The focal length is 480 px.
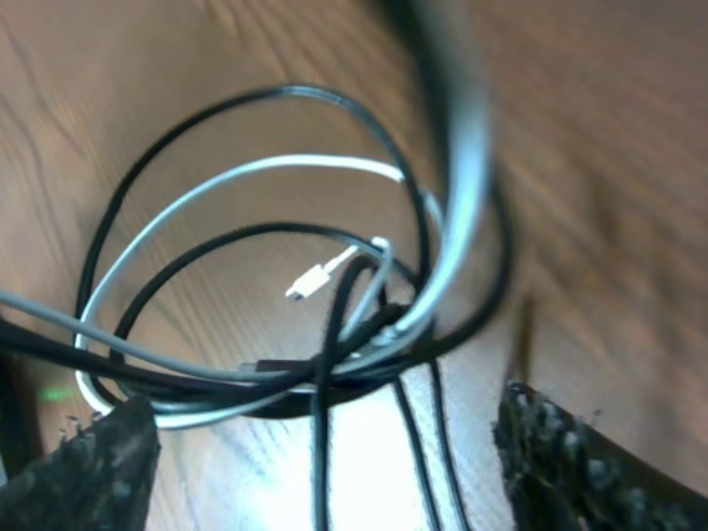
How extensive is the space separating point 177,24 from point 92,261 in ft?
0.746

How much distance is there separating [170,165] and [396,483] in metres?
0.294

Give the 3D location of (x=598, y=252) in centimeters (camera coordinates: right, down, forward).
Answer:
(11.3, -0.6, 23.1)

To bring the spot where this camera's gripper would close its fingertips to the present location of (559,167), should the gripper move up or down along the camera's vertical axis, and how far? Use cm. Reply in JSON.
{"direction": "up", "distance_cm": 8.3}

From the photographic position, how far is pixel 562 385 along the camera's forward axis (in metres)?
0.228

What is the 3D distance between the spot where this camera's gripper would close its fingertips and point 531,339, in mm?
170

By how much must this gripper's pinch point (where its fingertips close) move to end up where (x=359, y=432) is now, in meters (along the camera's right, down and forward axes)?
(0.011, 0.059, 0.173)

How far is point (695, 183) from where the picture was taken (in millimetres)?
219

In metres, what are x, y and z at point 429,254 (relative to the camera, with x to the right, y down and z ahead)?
(0.041, -0.006, 0.268)

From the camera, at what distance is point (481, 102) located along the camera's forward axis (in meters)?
0.271

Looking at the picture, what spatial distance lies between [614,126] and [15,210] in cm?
56.2

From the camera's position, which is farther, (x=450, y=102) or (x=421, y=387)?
(x=450, y=102)

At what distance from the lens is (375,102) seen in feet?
0.993

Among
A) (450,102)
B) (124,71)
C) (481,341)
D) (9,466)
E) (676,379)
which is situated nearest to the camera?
(676,379)

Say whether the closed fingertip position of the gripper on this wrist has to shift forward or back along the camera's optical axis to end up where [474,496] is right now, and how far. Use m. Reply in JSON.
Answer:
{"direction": "forward", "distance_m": 0.141}

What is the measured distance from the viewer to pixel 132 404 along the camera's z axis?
88 mm

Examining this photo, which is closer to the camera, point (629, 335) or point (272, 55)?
point (629, 335)

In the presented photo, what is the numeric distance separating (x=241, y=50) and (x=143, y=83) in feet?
0.384

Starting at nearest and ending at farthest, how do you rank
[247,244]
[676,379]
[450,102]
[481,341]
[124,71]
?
1. [676,379]
2. [481,341]
3. [450,102]
4. [247,244]
5. [124,71]

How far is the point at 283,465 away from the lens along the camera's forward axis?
0.286 meters

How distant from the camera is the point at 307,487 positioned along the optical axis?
276 millimetres

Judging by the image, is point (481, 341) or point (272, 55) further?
point (272, 55)

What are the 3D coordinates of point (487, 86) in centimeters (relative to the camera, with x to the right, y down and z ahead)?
(7.3, -9.9, 27.1)

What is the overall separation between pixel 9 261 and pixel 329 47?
1.362ft

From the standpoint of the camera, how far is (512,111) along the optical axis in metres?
0.262

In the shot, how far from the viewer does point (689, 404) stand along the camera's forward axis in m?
0.206

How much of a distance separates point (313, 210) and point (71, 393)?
0.277m
